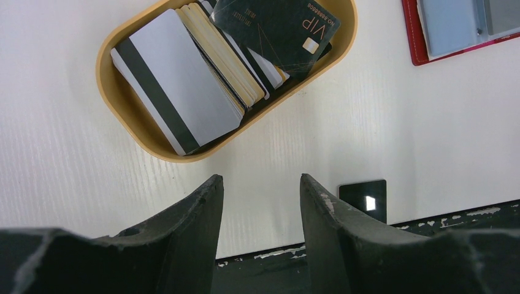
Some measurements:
am i left of the wooden tray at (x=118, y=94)
No.
Lateral offset, tool tip to the black card at (x=286, y=29)?
Right: 0.8 inches.
how far in front of the tool tip is the wooden tray, along the approach
About 2.6 inches.
